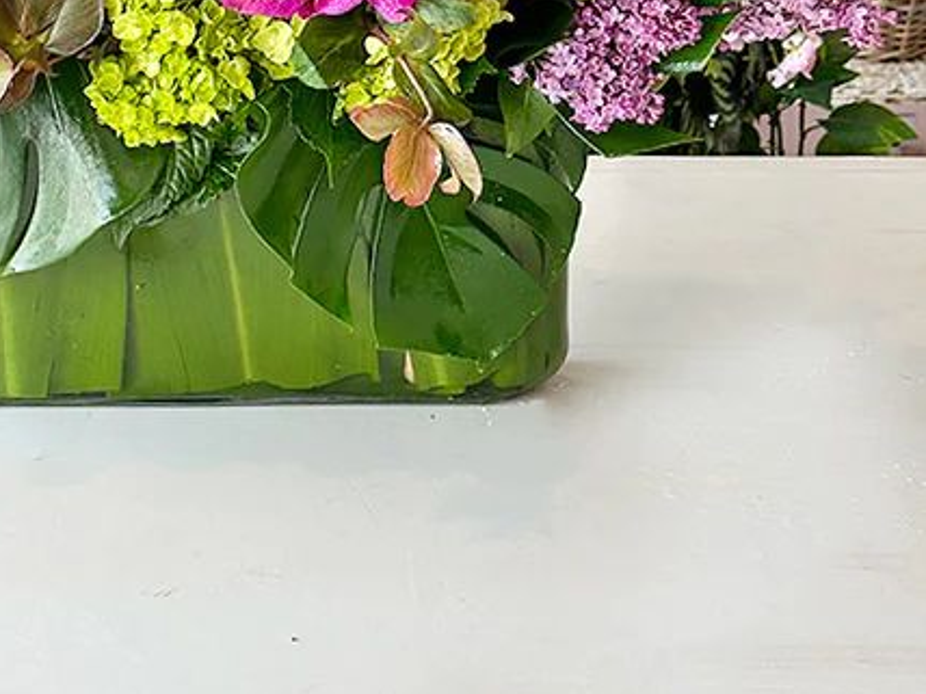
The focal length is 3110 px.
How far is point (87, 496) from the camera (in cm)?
132.7
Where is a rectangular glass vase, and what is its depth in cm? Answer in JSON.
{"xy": [156, 329], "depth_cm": 137.9}
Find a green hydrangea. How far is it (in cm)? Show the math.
Position in the image: (176, 52)
Edges: (107, 16), (258, 91)
Apparent size = √((258 - 107)² + (91 - 16)²) = 169 px
Real size ≈ 6.9 cm
Distance = focal length × real size / apparent size = 3110 × 6.9 / 169 = 127.0 cm
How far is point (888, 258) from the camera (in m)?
1.56
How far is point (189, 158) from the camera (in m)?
1.30
